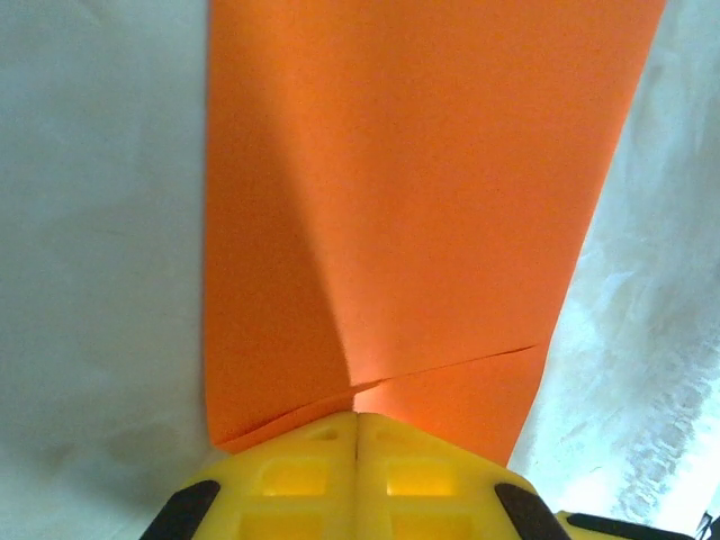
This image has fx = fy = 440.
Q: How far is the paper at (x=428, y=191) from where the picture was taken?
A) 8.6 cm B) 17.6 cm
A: A)
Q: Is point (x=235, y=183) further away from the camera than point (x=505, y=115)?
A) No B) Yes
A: A)
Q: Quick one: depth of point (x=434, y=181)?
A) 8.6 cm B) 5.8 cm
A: A)
